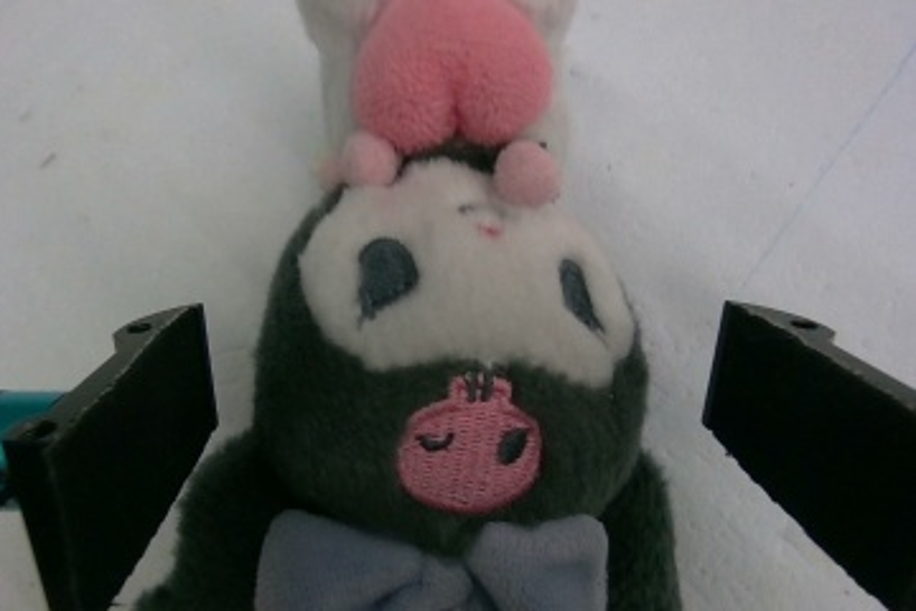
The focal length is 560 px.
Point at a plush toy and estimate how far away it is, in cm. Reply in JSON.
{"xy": [438, 67], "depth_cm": 7.5}
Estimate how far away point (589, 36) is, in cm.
13.1
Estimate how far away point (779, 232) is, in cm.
11.8
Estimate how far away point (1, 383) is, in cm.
12.5
